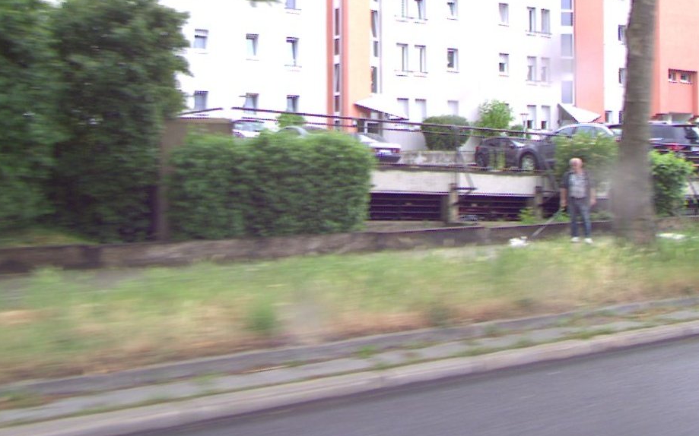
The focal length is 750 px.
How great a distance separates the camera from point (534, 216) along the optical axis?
15.8 m

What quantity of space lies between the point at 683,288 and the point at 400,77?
102ft

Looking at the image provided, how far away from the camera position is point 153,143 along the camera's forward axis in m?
12.3

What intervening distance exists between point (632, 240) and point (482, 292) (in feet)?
10.8

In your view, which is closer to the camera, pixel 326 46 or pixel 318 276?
pixel 318 276

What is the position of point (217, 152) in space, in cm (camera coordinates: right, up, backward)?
(-209, 99, -1164)

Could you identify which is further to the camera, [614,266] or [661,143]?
[661,143]

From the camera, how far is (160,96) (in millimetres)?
12062

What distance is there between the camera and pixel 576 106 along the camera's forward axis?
143ft

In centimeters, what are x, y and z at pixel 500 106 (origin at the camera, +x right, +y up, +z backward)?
(797, 568, -3977)

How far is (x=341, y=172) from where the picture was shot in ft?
42.4

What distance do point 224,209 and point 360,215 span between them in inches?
104

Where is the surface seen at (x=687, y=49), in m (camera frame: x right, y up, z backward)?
(22.58, 10.86, -50.37)

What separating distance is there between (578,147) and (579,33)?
29.5m

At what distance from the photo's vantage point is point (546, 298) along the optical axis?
663 cm

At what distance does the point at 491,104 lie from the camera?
39.4m

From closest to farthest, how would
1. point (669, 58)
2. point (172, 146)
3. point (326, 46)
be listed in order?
point (172, 146), point (326, 46), point (669, 58)

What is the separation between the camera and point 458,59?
39.7 metres

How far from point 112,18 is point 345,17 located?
24071 mm

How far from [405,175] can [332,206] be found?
2897 mm

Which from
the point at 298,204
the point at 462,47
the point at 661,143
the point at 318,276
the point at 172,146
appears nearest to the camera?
the point at 318,276

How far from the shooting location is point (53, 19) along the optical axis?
11.5m

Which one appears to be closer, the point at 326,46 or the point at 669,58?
the point at 326,46
